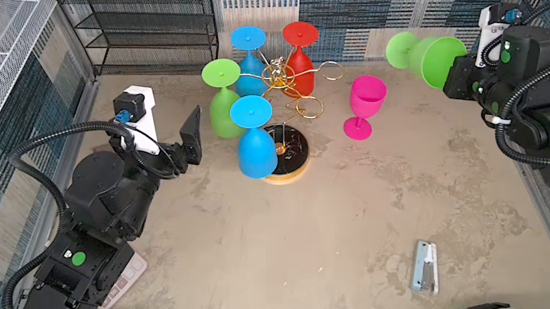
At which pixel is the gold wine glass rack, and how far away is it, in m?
(292, 148), 1.019 m
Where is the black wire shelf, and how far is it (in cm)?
(166, 4), 110.1 cm
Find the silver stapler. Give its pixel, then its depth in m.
(426, 255), 0.849 m
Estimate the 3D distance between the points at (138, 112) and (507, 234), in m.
0.838
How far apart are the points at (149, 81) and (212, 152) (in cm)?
31.6
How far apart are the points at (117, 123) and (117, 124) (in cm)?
0.1
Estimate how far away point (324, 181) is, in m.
0.991
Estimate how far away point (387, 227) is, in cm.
91.2
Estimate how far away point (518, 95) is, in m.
0.469
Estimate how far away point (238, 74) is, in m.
0.791
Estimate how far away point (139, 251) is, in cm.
87.9
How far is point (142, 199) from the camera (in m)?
0.527
